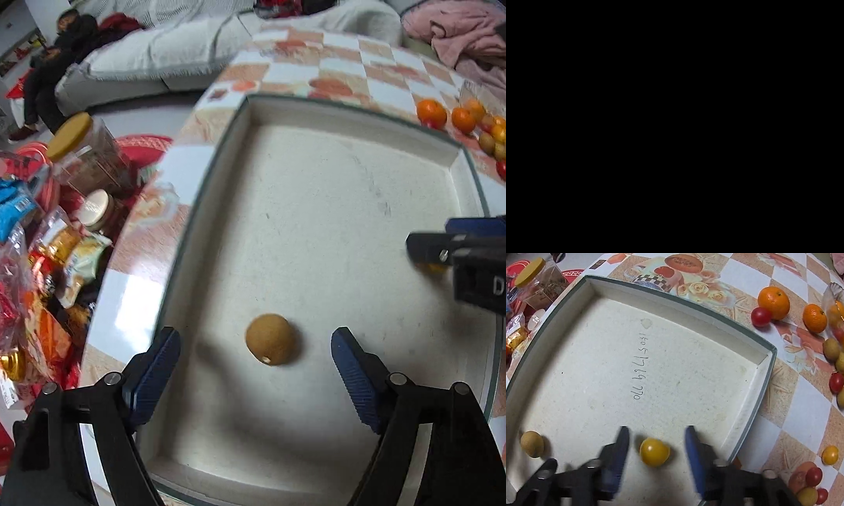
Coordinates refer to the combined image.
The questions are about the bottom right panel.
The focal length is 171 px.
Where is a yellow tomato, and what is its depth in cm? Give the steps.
Position in the image: (654, 452)
Edges: (640, 444), (667, 460)
Apparent size = √((667 − 640)² + (460 − 444)²) = 31 px
True size ≈ 2.3 cm
Distance = focal length × true size / apparent size = 171 × 2.3 / 31 = 12.7 cm
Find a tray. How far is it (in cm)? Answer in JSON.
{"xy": [766, 365], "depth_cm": 11.6}
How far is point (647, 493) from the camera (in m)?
0.12
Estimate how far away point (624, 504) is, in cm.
12.4
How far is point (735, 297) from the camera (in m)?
0.16
